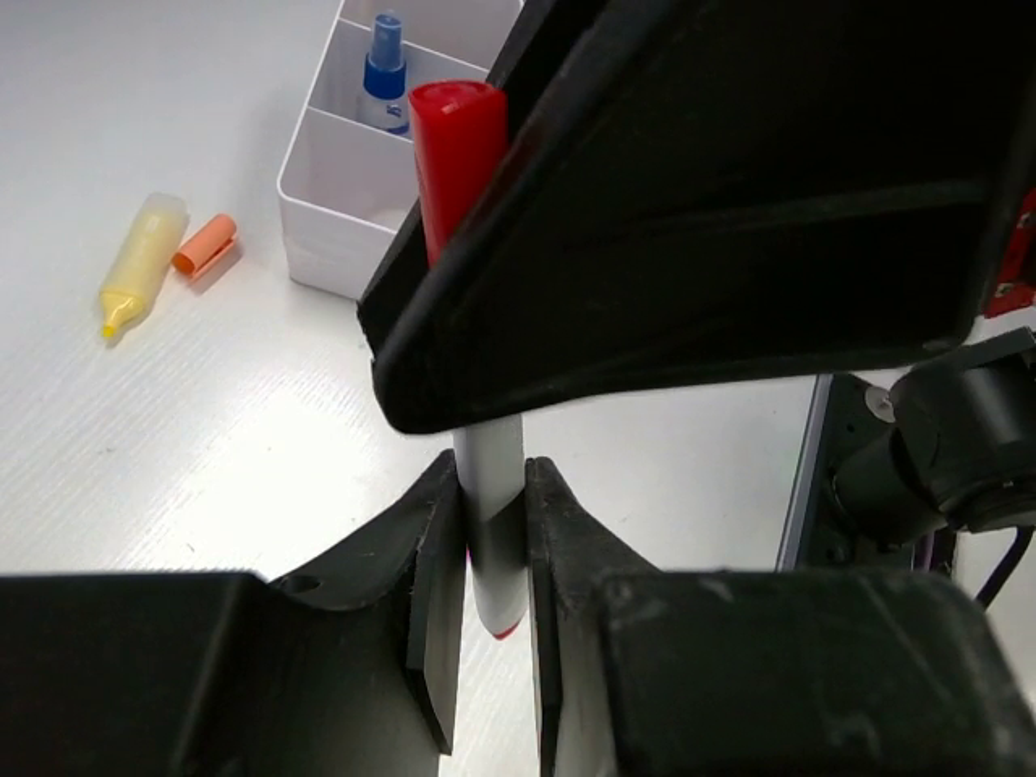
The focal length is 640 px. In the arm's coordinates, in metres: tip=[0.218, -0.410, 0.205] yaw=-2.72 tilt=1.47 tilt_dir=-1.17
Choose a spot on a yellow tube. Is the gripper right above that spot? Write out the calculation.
Yellow tube: pixel (138, 266)
Spot straight below the gripper: (497, 466)
Error right in the picture ≈ -0.173 m
Error up in the picture ≈ 0.185 m
Picture right, in the arm's axes = (cos(yaw), sin(yaw)) = (cos(-2.72), sin(-2.72)) = (-0.912, -0.409)
Picture up, in the arm's axes = (-sin(yaw), cos(yaw)) = (0.409, -0.912)
Move = error right × picture right + error up × picture up = -0.173 × (-0.912, -0.409) + 0.185 × (0.409, -0.912) = (0.233, -0.098) m
Target = tip + move = (0.218, -0.410) + (0.233, -0.098) = (0.451, -0.508) m
Distance to move = √(0.233² + (-0.098)²) = 0.253 m
Lined up (within 0.02 m)? 0.253 ≥ 0.02, so no
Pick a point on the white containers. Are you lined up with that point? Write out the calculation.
White containers: pixel (332, 196)
Spot straight below the gripper: (497, 466)
Error right in the picture ≈ -0.076 m
Error up in the picture ≈ 0.240 m
Picture right, in the arm's axes = (cos(yaw), sin(yaw)) = (cos(-2.72), sin(-2.72)) = (-0.912, -0.409)
Picture up, in the arm's axes = (-sin(yaw), cos(yaw)) = (0.409, -0.912)
Move = error right × picture right + error up × picture up = -0.076 × (-0.912, -0.409) + 0.240 × (0.409, -0.912) = (0.167, -0.188) m
Target = tip + move = (0.218, -0.410) + (0.167, -0.188) = (0.385, -0.598) m
Distance to move = √(0.167² + (-0.188)²) = 0.251 m
Lined up (within 0.02 m)? 0.251 ≥ 0.02, so no
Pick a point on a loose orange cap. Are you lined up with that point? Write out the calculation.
Loose orange cap: pixel (206, 246)
Spot straight below the gripper: (497, 466)
Error right in the picture ≈ -0.140 m
Error up in the picture ≈ 0.201 m
Picture right, in the arm's axes = (cos(yaw), sin(yaw)) = (cos(-2.72), sin(-2.72)) = (-0.912, -0.409)
Picture up, in the arm's axes = (-sin(yaw), cos(yaw)) = (0.409, -0.912)
Move = error right × picture right + error up × picture up = -0.140 × (-0.912, -0.409) + 0.201 × (0.409, -0.912) = (0.210, -0.126) m
Target = tip + move = (0.218, -0.410) + (0.210, -0.126) = (0.428, -0.536) m
Distance to move = √(0.210² + (-0.126)²) = 0.245 m
Lined up (within 0.02 m)? 0.245 ≥ 0.02, so no
